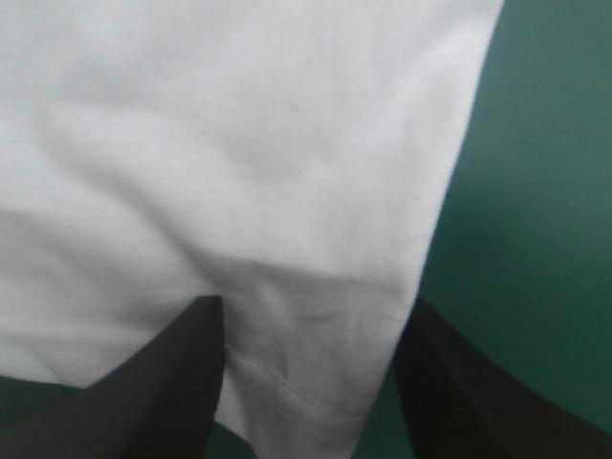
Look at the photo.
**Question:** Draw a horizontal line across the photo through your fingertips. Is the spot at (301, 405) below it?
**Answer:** Yes.

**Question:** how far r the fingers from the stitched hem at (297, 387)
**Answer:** 0.015 meters.

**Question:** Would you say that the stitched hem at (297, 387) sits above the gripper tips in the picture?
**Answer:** No.

